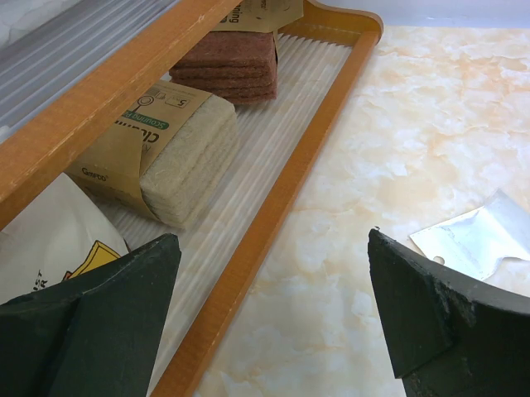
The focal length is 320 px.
Operator: Left or right: where is the small white packet relative to the jaws?
Robot: Right
Operator: What is the remaining forward travel for the fingers to reach the small white packet, in meters?
Robot: Roughly 0.050 metres
